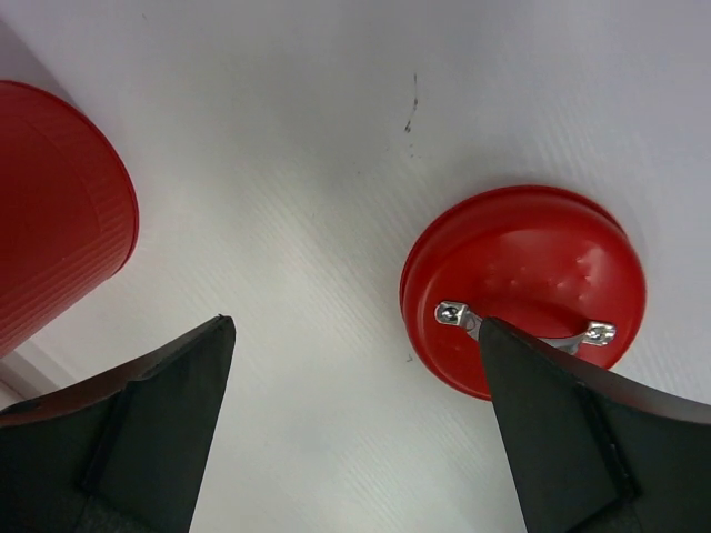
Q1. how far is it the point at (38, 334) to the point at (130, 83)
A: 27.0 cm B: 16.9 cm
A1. B

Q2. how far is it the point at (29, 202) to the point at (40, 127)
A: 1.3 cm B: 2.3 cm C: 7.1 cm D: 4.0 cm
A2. D

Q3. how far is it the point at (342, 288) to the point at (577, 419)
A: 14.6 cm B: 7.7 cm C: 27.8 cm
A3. A

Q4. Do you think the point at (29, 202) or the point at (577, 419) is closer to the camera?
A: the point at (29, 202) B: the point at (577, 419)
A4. B

